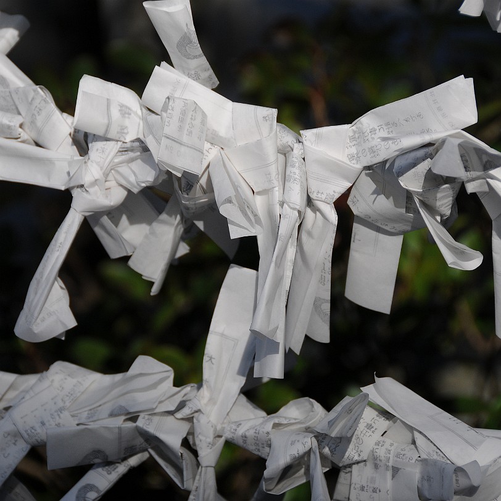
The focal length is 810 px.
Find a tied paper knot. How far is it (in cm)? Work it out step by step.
Location: (88, 198)
Edge pixels: (25, 339), (125, 145)
Size in pixels = sqrt((125 - 25)^2 + (339 - 145)^2) = 218 px
Physical size: about 7.5 cm
Depth = focal length * physical size / size in pixels = 810 * 7.5 / 218 = 27.9 cm
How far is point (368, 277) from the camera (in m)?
0.287
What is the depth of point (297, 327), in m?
0.273
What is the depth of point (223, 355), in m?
0.292
